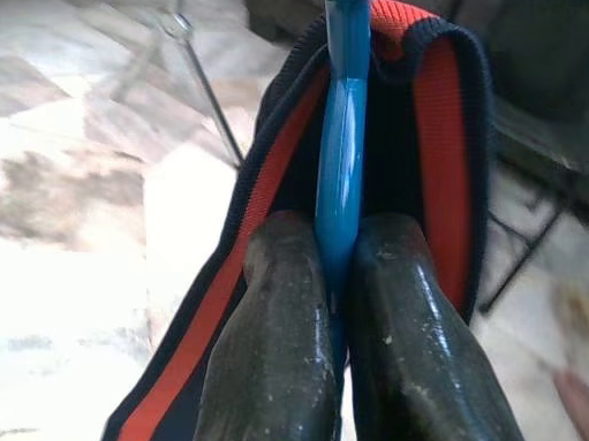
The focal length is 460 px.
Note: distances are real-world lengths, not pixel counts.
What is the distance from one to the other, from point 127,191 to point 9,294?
0.31m

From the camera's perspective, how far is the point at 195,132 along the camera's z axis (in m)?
1.18

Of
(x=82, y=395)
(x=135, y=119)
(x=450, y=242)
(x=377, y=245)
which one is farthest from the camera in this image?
(x=135, y=119)

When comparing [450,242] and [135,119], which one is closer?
[450,242]

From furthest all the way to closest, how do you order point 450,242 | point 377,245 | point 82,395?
1. point 82,395
2. point 450,242
3. point 377,245

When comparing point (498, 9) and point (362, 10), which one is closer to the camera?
point (362, 10)

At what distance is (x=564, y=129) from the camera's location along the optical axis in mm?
827

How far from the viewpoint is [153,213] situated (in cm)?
99.1

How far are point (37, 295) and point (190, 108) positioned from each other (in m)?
0.62

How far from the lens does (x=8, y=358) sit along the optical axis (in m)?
0.75

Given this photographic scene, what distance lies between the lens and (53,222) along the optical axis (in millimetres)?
925

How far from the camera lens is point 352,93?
0.09m

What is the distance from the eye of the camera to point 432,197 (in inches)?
3.94

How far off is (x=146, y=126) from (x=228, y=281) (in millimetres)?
1124

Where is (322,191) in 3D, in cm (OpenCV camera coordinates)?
(0.5, -0.5, 8.6)

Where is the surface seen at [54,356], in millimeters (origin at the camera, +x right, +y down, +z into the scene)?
(-401, 228, 765)

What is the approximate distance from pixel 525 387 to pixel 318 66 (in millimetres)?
989

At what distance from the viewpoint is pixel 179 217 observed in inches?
39.39

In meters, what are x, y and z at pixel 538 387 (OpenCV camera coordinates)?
(0.483, 0.331, 0.903)

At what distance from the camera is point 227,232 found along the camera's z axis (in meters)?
0.12

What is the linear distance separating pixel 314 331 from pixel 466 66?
61 mm

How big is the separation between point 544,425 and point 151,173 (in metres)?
0.96

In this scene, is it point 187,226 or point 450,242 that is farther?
point 187,226
